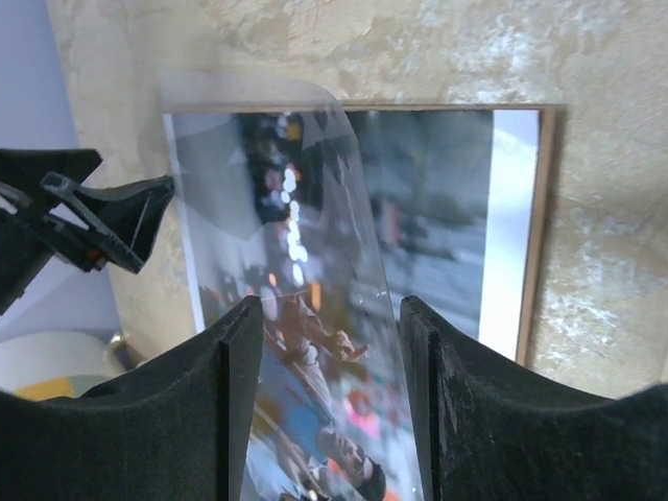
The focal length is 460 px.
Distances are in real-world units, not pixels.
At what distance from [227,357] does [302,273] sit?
7.23 inches

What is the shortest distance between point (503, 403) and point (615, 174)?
0.12 metres

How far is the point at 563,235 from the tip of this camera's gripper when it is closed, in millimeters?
88

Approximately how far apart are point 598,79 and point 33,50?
633mm

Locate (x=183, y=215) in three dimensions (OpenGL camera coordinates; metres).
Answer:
(-0.128, 0.030, -0.384)

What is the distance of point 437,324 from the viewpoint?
11.3 centimetres

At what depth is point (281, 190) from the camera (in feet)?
0.90

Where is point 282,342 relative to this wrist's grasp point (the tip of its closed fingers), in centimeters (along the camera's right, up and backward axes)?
(-3.6, -4.8, -17.0)

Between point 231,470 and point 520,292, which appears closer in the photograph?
point 231,470

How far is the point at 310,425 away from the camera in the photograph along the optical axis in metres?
0.32

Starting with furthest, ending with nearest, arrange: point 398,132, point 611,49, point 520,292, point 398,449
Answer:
point 398,449 > point 398,132 > point 520,292 > point 611,49

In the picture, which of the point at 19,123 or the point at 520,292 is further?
the point at 19,123

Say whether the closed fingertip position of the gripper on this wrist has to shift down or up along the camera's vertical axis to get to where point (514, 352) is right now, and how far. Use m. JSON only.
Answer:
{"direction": "down", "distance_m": 0.025}

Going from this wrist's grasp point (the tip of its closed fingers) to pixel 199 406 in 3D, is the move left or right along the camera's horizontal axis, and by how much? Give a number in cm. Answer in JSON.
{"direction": "left", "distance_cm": 2.2}

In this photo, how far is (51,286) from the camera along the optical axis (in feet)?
1.97

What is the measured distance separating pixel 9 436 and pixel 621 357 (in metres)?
0.18

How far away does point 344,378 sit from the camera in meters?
0.28

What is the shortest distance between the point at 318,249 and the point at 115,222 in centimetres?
16.1

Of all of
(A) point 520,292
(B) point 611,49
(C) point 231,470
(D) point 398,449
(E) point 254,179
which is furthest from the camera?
(E) point 254,179

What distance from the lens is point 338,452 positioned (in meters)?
0.30

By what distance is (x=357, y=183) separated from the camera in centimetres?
22.7

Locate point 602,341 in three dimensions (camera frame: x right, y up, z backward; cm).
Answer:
(9.7, -3.3, -16.2)

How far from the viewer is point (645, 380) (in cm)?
15.4

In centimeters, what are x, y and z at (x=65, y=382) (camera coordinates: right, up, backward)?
(-29.4, -14.4, -49.0)

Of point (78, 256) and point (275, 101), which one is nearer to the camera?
point (275, 101)

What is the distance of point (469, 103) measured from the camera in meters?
0.18
